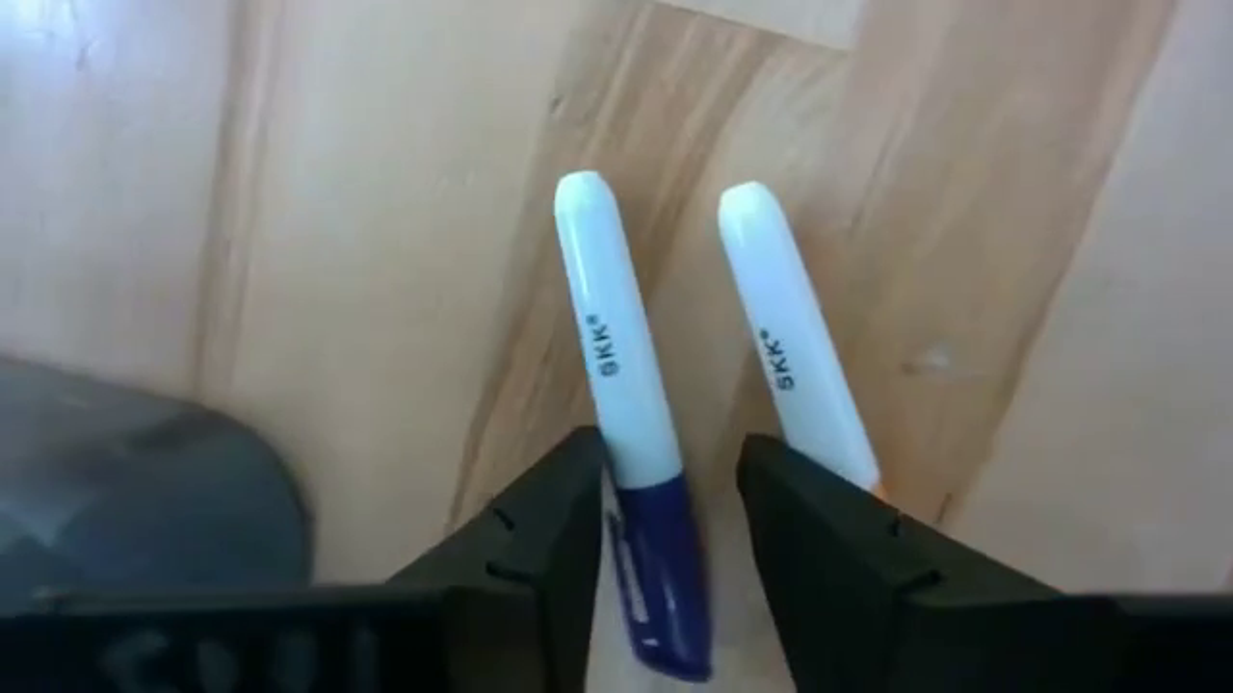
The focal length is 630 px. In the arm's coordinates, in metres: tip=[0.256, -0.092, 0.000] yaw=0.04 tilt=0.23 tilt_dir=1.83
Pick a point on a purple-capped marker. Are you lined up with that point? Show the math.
Purple-capped marker: at (621, 393)
Going straight down, the gripper lands at: (679, 461)
Gap right in the image ≈ -0.009 m
Gap up in the image ≈ 0.014 m
Image right, in the arm's axes = (cos(yaw), sin(yaw)) = (cos(0.04), sin(0.04)) = (0.999, 0.040)
Image up, in the arm's axes = (-sin(yaw), cos(yaw)) = (-0.040, 0.999)
Move = gap right × image right + gap up × image up = -0.009 × (0.999, 0.040) + 0.014 × (-0.040, 0.999) = (-0.010, 0.014) m
New position = tip + move = (0.256, -0.092) + (-0.010, 0.014) = (0.246, -0.078) m
Distance to move = √((-0.010)² + 0.014²) = 0.017 m
Lined up (within 0.02 m)? 0.017 < 0.02, so yes
